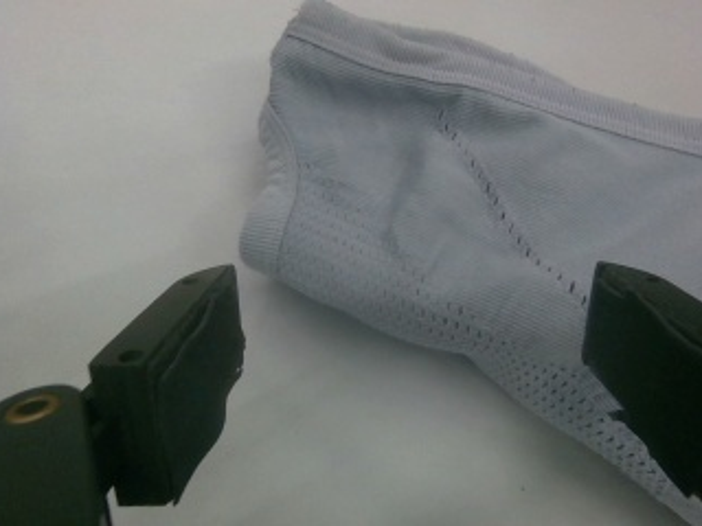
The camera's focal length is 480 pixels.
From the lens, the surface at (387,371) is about 158 millimeters away.
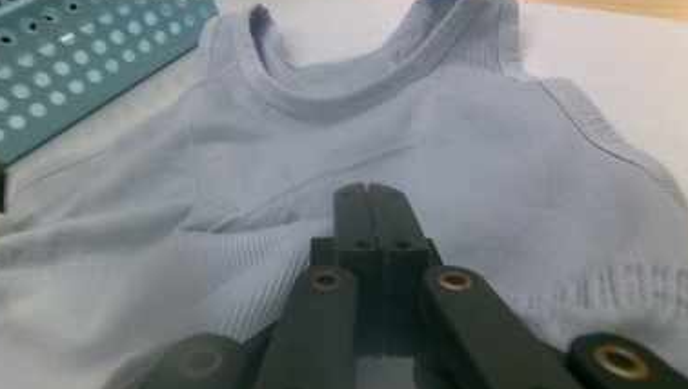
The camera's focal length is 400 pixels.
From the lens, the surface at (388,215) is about 93 millimeters away.
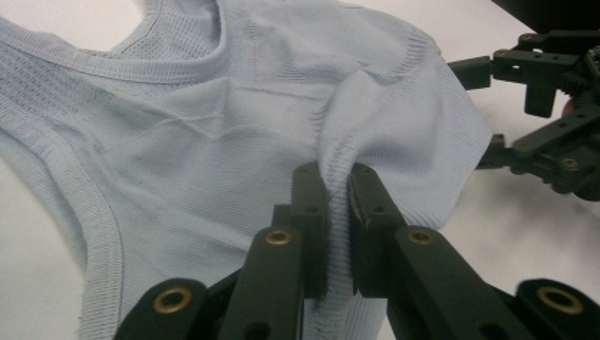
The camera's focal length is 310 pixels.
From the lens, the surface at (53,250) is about 139 millimeters away.
